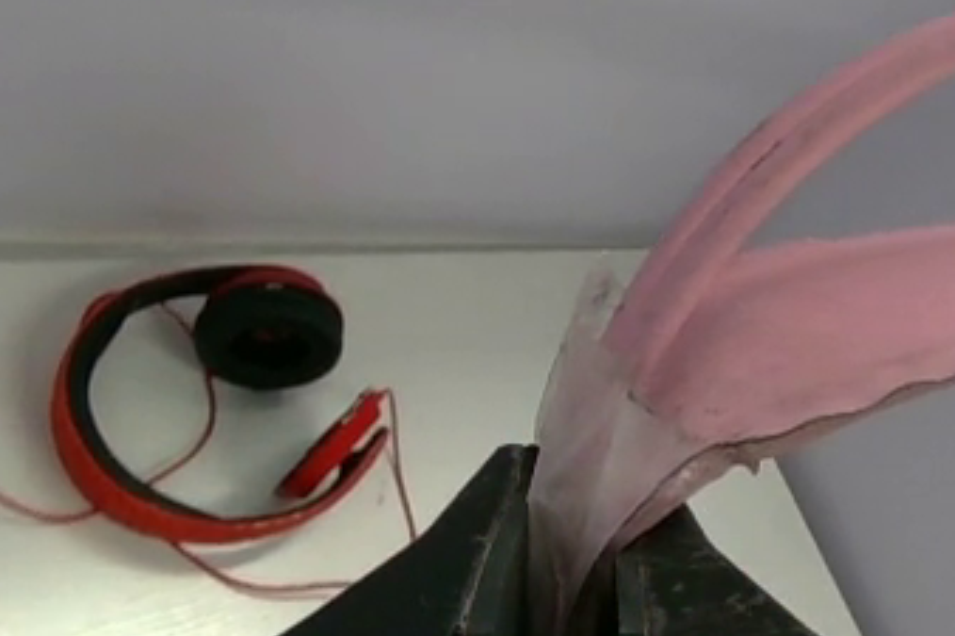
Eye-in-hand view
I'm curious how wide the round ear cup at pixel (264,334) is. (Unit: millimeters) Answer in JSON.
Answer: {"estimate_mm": 86}
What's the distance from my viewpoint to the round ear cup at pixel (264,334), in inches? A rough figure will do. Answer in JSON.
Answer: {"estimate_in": 27}
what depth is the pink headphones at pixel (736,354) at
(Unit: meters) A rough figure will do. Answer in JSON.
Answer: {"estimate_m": 0.12}
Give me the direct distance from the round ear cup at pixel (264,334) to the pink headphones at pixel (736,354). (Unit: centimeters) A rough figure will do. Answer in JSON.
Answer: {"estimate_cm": 61}
